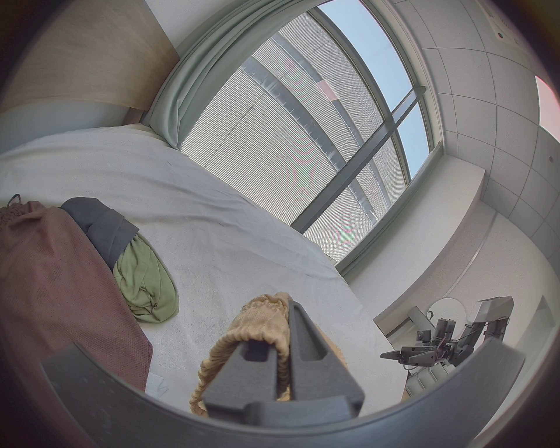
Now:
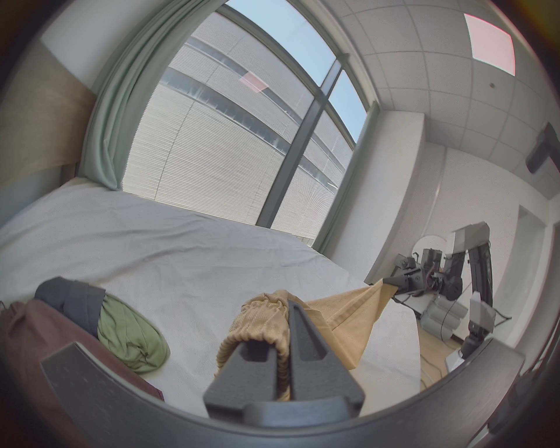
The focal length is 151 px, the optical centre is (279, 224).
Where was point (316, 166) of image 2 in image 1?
[363, 190]
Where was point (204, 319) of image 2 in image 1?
[221, 294]
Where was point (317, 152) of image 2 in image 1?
[369, 177]
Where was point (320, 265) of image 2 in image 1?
[338, 287]
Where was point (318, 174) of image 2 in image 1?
[362, 198]
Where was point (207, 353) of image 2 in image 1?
[212, 328]
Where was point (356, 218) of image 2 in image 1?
[388, 255]
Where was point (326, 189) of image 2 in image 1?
[366, 216]
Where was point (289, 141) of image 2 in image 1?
[345, 157]
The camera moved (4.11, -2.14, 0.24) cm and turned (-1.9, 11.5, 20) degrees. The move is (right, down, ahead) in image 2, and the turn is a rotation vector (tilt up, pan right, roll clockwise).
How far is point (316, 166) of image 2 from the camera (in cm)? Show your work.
Match in image 1: (363, 190)
Lens distortion: too large to triangulate
Depth by eye ≈ 174.6 cm
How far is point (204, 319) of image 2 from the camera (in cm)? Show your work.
Match in image 1: (221, 294)
Lens distortion: too large to triangulate
Depth by eye ≈ 28.4 cm
